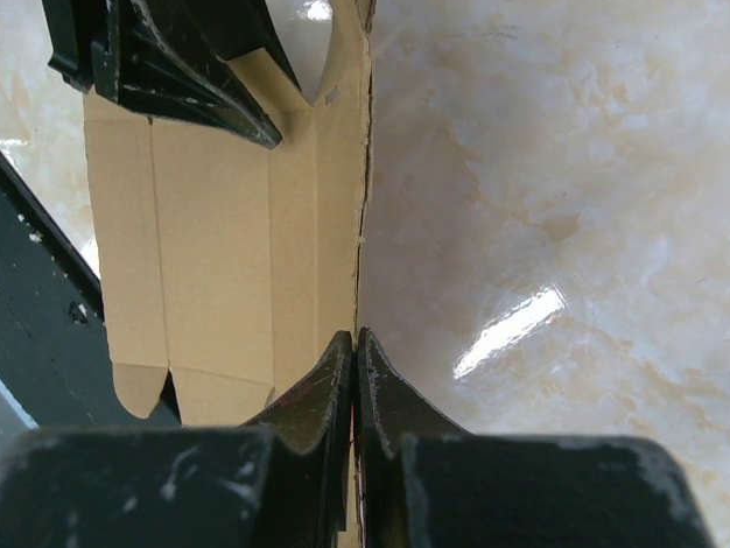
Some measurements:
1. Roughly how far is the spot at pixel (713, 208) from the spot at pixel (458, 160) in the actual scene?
Just about 13.6 cm.
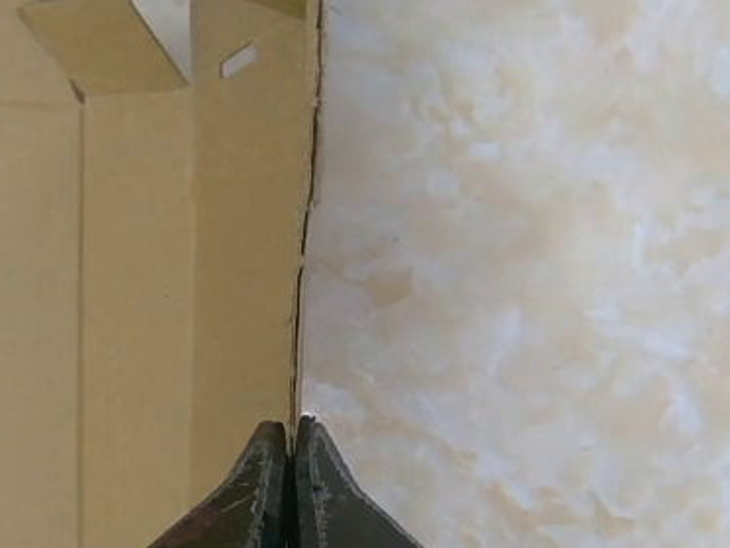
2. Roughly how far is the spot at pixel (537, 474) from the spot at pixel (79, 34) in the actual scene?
Just about 24.6 cm.
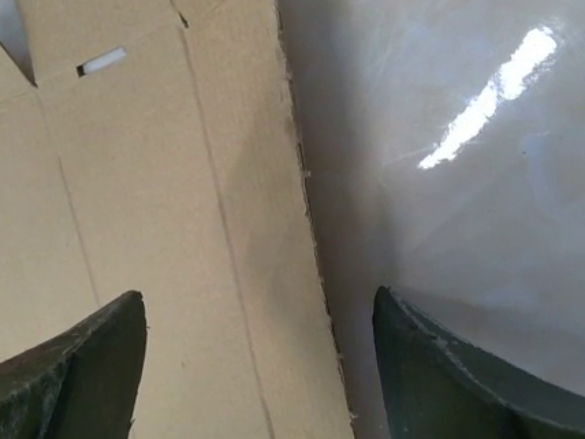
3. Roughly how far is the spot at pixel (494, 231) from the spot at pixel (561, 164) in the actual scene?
Just about 2.2 cm.
